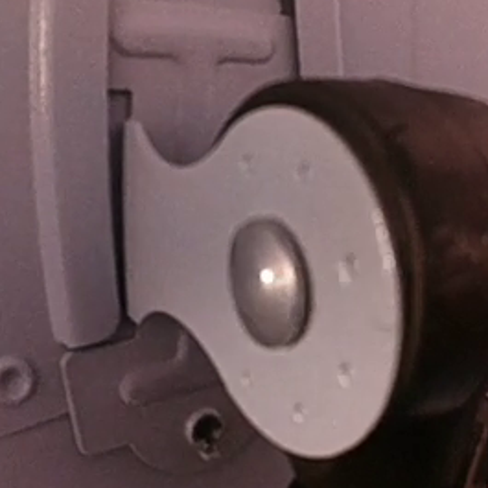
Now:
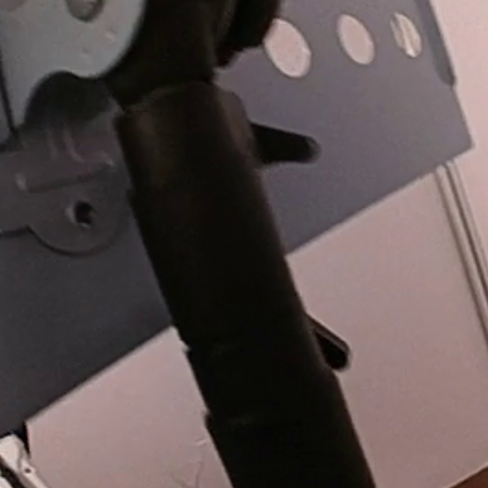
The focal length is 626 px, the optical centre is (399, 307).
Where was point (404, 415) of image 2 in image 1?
out of view
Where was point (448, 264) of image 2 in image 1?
out of view
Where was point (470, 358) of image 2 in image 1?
out of view
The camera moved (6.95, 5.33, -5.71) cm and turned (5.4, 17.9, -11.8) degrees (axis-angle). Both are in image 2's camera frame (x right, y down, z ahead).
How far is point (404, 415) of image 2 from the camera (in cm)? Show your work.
Same point in image 1: out of view, so can't triangulate
Depth by eye ≈ 95.0 cm
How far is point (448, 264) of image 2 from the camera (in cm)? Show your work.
Same point in image 1: out of view, so can't triangulate
Depth by eye ≈ 97.7 cm
